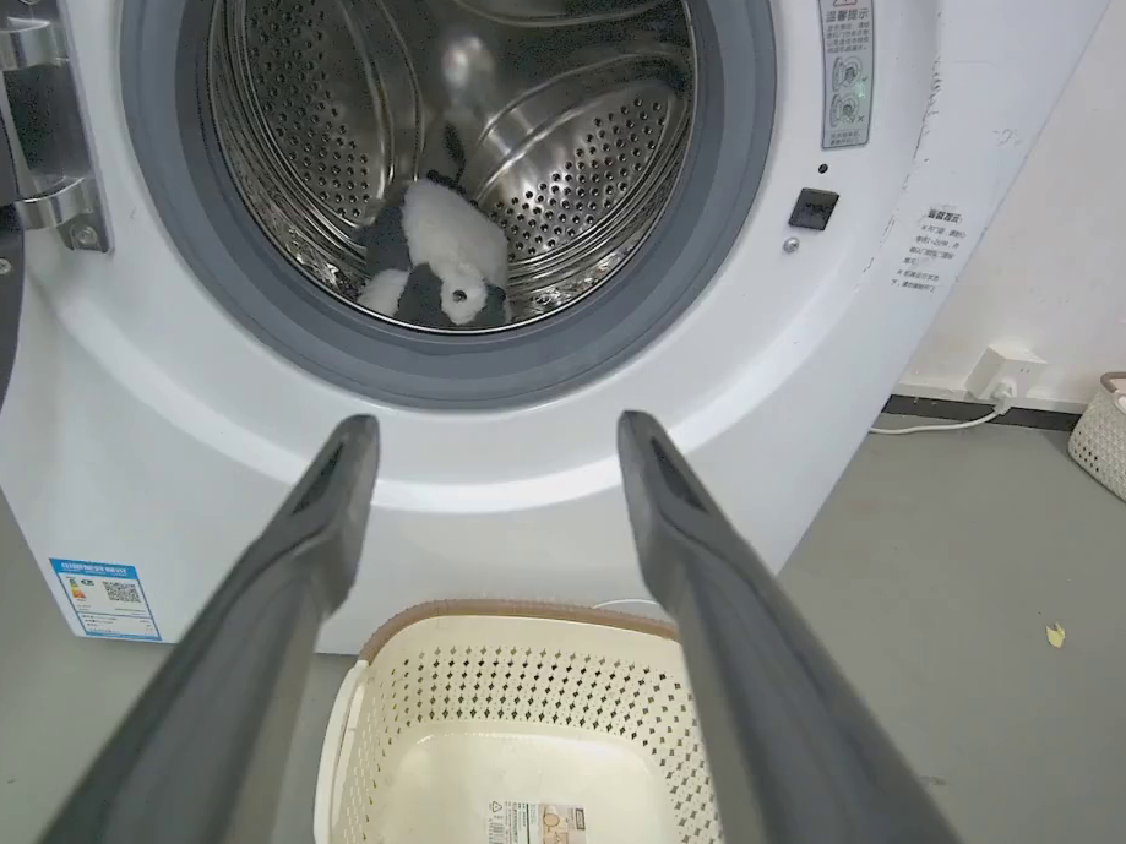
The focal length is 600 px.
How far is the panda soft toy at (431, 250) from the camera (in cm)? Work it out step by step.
True size ≈ 14.2 cm
Opposite edges: (365, 250), (506, 250)
Size in pixels = 506 - 365 = 141 px
Distance = focal length · true size / size in pixels = 600 · 14.2 / 141 = 60.4 cm
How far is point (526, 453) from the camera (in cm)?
43.6
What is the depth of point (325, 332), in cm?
39.9
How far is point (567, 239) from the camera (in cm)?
74.6
